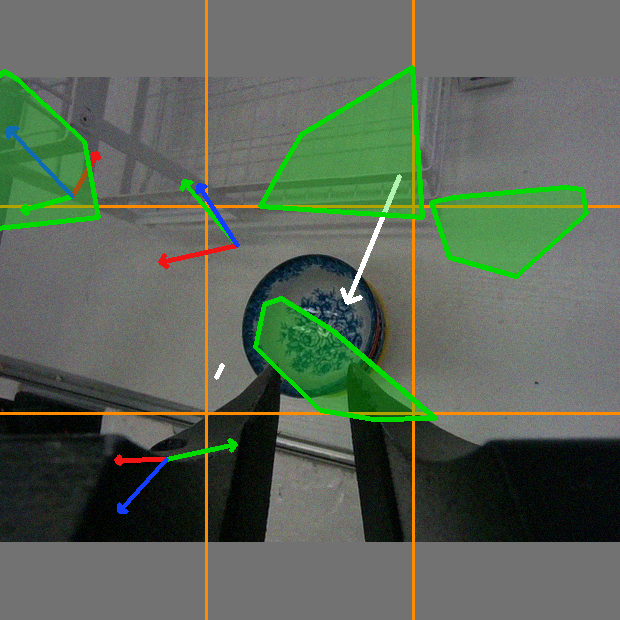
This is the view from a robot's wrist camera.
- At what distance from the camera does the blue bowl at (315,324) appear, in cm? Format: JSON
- {"estimate_cm": 34.8}
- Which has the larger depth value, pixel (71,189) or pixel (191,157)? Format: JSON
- {"estimate": "pixel (191,157)"}
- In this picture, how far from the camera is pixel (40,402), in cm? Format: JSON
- {"estimate_cm": 57.2}
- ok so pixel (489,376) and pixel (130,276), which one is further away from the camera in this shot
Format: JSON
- {"estimate": "pixel (130,276)"}
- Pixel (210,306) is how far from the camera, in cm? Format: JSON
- {"estimate_cm": 47.7}
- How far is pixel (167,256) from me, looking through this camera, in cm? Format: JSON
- {"estimate_cm": 51.5}
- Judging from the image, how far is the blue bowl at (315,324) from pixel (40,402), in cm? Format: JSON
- {"estimate_cm": 49.1}
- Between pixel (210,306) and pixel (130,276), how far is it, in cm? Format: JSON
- {"estimate_cm": 15.4}
